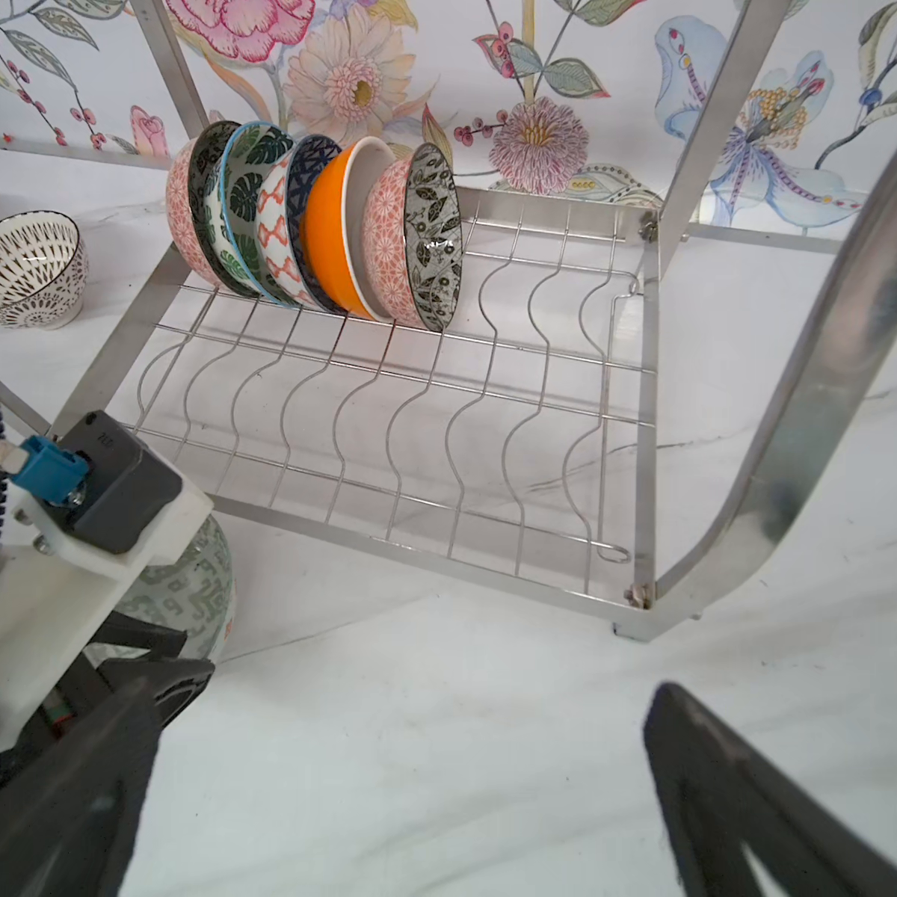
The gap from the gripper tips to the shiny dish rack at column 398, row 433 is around 11.2 in.
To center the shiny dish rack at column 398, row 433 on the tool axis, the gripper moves 0.2 in to the right and 3.4 in down.
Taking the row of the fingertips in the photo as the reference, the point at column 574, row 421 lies above it.
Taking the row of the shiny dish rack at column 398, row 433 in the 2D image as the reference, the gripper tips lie below it.
